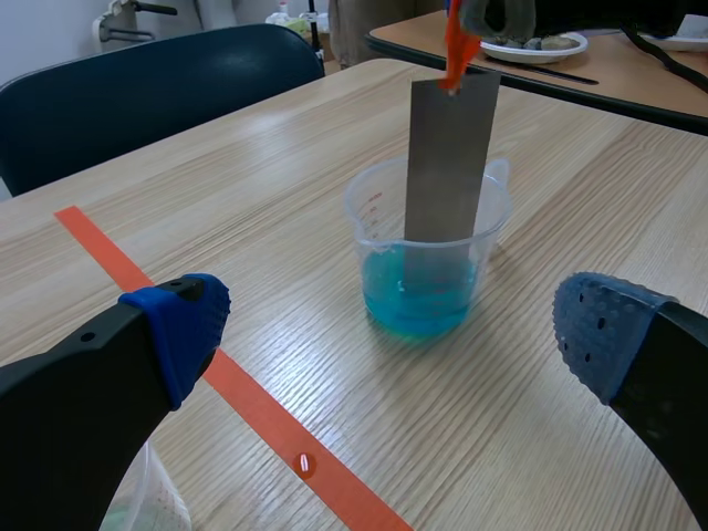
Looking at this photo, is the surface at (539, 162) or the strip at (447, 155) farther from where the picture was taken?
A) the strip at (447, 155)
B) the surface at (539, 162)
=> B
